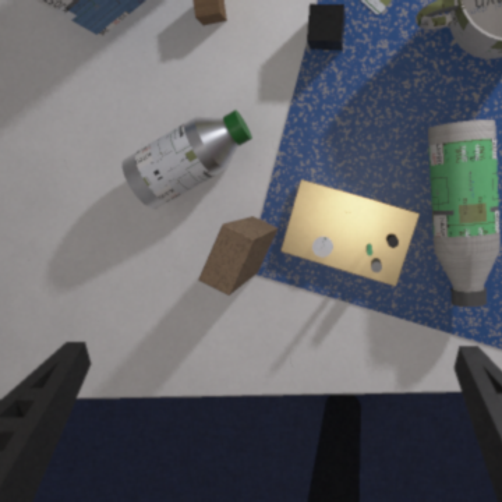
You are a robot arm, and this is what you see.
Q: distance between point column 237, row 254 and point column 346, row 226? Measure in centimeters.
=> 12.8 cm
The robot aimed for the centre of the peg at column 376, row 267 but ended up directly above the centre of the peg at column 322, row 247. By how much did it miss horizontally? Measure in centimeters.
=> 5.2 cm
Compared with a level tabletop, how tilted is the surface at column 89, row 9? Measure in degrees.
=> 90°
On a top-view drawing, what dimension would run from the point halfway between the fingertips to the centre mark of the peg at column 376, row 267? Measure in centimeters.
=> 4.5 cm
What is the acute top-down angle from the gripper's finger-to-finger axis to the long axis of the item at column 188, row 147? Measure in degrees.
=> 28°
